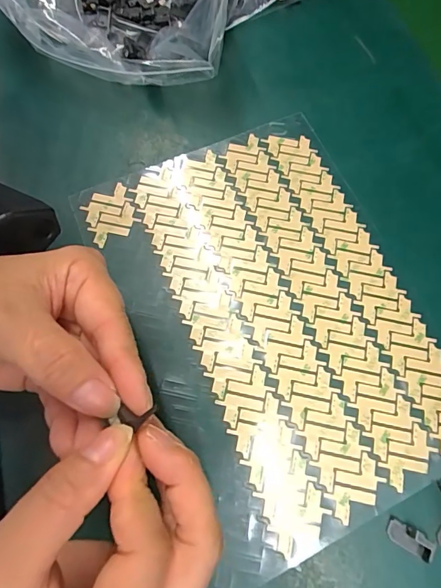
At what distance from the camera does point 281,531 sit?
232mm

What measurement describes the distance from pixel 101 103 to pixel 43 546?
279 mm

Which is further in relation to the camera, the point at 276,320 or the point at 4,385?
the point at 276,320

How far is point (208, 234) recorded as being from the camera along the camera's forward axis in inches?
10.96

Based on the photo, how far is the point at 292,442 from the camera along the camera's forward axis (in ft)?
0.798

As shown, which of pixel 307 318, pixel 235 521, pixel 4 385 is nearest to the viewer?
pixel 4 385

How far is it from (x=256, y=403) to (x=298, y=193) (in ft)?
0.458

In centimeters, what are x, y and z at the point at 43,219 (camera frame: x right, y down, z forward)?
(-9.1, -4.0, 22.5)

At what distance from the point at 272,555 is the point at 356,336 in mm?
120

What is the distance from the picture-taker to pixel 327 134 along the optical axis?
0.299 meters

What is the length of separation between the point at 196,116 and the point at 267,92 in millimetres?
60

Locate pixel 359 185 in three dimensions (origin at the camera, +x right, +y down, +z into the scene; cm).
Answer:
(9.8, -7.7, 28.5)

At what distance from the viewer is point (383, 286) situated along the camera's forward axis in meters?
0.262

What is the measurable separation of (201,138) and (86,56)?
10.0 centimetres

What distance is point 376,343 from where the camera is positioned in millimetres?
254

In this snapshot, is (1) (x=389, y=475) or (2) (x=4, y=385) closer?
(2) (x=4, y=385)

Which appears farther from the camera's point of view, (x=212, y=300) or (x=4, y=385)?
(x=212, y=300)

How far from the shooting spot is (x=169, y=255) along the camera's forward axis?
0.276m

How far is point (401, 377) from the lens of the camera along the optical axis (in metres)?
0.248

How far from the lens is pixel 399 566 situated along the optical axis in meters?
0.225

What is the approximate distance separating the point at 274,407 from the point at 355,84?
247 mm

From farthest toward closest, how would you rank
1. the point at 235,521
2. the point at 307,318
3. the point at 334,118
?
the point at 334,118 > the point at 307,318 > the point at 235,521

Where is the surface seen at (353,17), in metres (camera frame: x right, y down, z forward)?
(0.112, -0.234, 0.323)
